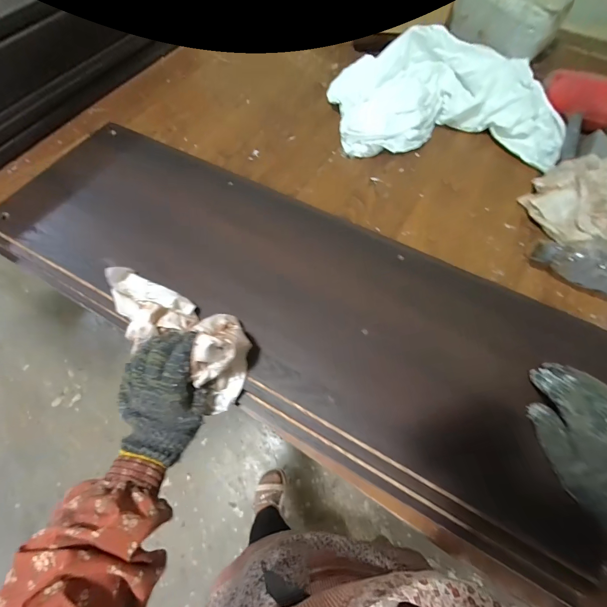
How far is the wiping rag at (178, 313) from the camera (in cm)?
36.2
